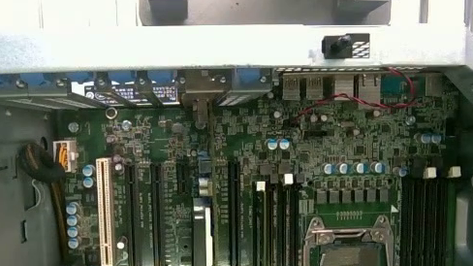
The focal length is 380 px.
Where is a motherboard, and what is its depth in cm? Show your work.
Location: (305, 192)
Opposite edges: (70, 248), (449, 215)
Span in pixels = sqrt((449 - 70)^2 + (248 - 215)^2) = 380 px
Physical span ≈ 31.1 cm
Distance from the camera = focal length * physical span / span in pixels = 380 * 31.1 / 380 = 31.1 cm
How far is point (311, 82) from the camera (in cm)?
28.8
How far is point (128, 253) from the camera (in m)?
0.31
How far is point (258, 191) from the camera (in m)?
0.29
